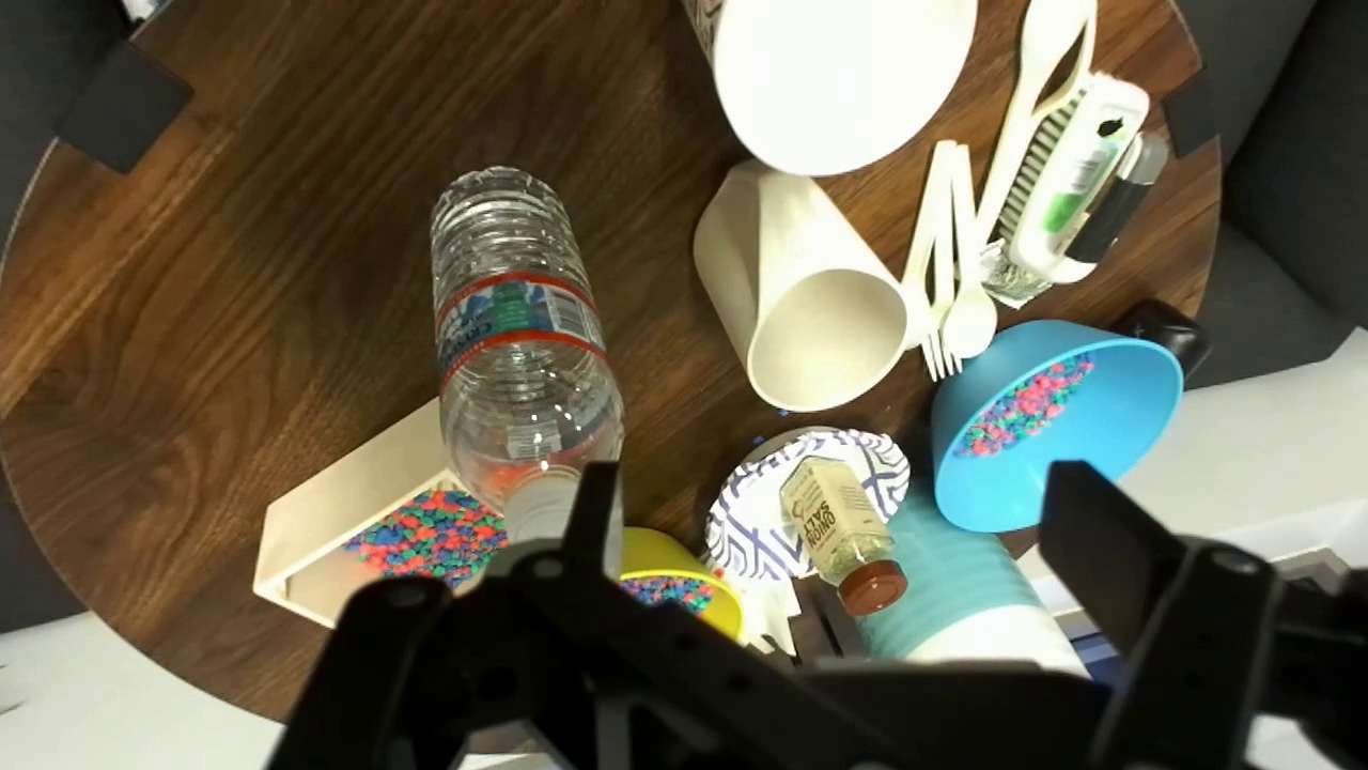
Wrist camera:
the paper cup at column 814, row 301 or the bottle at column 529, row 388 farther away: paper cup
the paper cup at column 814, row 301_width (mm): 73
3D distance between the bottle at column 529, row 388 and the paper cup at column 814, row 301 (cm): 18.2
